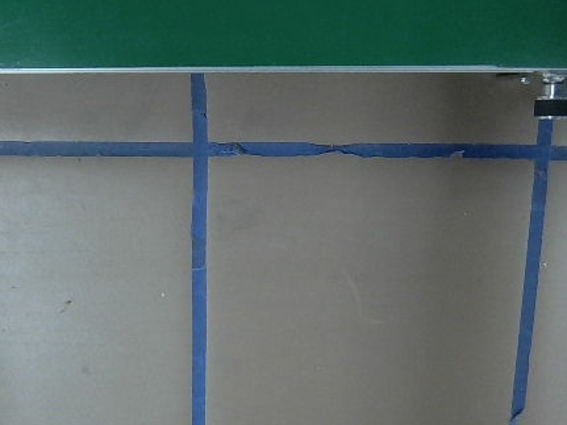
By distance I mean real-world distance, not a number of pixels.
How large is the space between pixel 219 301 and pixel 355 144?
14.7cm

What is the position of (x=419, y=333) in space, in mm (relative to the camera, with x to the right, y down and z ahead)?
(98, 88, 453)

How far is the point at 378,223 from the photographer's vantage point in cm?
43.9

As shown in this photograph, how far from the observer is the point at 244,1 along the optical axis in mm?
339

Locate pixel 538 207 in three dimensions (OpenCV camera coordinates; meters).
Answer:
(0.179, -0.003, 0.446)

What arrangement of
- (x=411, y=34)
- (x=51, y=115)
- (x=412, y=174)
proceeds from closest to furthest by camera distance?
(x=411, y=34) → (x=51, y=115) → (x=412, y=174)

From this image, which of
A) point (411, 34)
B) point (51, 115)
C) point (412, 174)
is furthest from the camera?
point (412, 174)

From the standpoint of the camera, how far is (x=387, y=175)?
1.423 feet

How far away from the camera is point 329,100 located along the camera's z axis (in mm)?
423

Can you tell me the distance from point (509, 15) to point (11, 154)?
32.5cm

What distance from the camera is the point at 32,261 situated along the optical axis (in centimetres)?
42.2

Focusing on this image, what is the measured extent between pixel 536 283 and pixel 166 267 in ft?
0.872

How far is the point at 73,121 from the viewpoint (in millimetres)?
410

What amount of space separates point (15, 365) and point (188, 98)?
231 millimetres

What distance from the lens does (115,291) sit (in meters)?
0.430

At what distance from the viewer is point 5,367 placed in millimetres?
431

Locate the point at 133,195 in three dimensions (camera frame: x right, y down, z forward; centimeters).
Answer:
(-10.5, -1.2, 42.1)

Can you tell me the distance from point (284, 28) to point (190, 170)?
12.6cm

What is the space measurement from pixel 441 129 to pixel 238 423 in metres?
0.257

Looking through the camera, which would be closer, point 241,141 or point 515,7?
point 515,7

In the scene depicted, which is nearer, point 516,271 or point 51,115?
point 51,115

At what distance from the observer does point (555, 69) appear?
14.07 inches

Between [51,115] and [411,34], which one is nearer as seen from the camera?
[411,34]
